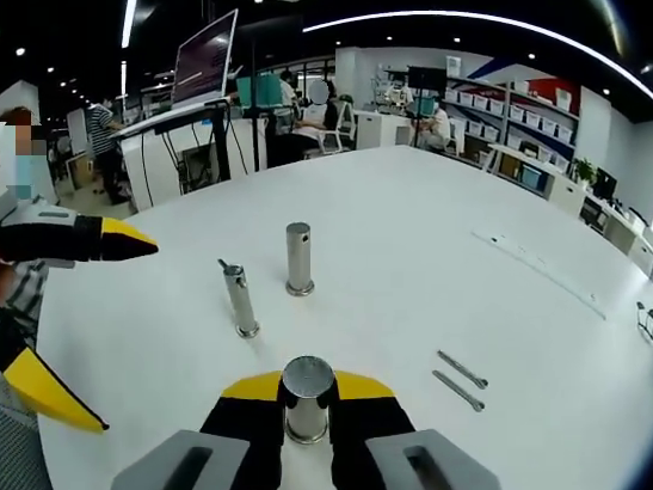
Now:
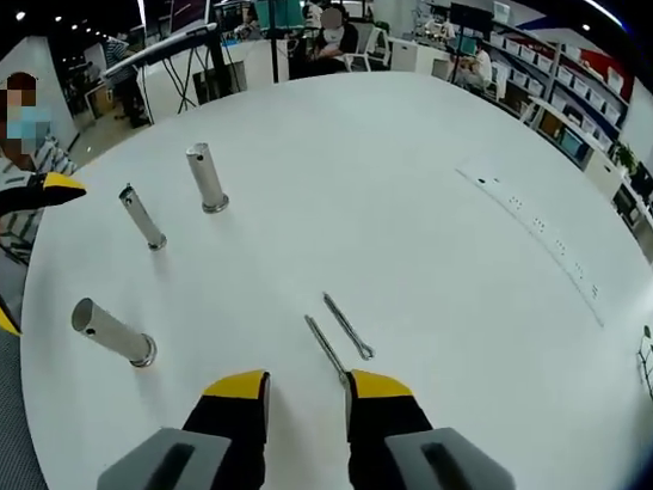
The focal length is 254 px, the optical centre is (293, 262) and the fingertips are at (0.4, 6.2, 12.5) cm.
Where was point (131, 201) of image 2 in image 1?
[240, 280]
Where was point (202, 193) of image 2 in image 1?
[291, 275]
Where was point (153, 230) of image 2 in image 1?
[250, 315]
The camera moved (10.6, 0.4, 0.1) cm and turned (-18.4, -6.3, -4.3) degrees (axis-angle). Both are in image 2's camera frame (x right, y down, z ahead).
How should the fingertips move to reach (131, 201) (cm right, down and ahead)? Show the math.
Same point in image 1: (240, 280)
Lens distortion: too large to triangulate
Estimated depth ≈ 15.7 cm
Right of the camera ≈ -12.0 cm
Down from the camera ≈ -4.5 cm
From the fingertips = (right, down, depth) − fingertips = (-12.0, -4.5, 15.7) − (0.4, 6.2, 12.5) = (-12.4, -10.7, 3.2) cm
If I closed now, would that point be between the fingertips? no
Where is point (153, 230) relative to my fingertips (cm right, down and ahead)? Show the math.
Same point in image 1: (250, 315)
Lens distortion: too large to triangulate
Estimated depth ≈ 18.8 cm
Right of the camera ≈ -11.7 cm
Down from the camera ≈ -2.7 cm
From the fingertips = (right, down, depth) − fingertips = (-11.7, -2.7, 18.8) − (0.4, 6.2, 12.5) = (-12.1, -8.9, 6.3) cm
If I closed now, would that point be between the fingertips? no
